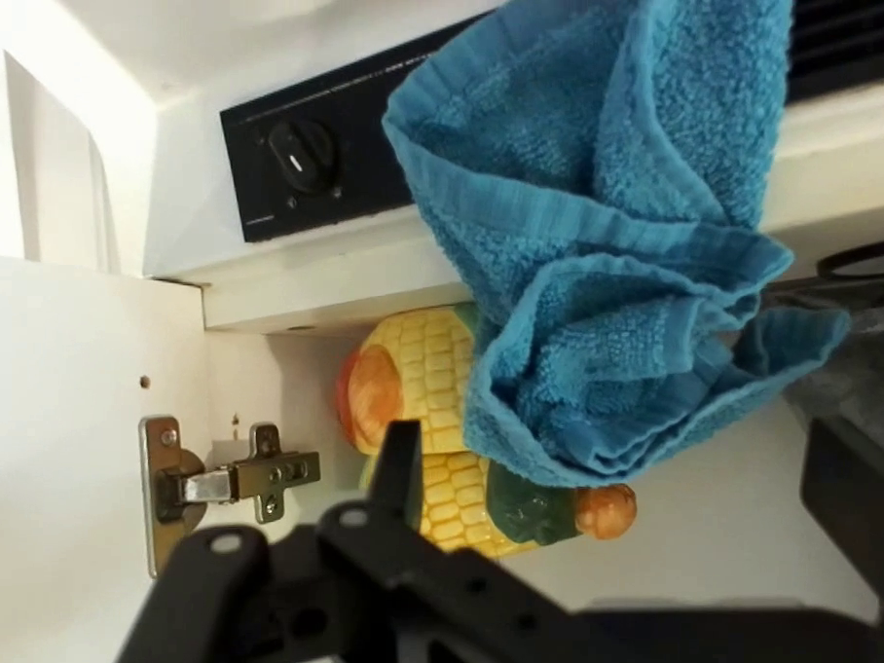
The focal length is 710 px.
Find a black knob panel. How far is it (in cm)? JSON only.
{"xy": [314, 156], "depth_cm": 25.4}
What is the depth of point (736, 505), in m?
0.486
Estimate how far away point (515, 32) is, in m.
0.206
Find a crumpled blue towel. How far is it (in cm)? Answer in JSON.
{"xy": [576, 235], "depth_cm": 20.4}
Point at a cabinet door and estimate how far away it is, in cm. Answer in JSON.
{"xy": [2, 408], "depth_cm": 24.3}
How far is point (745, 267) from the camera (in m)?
0.205
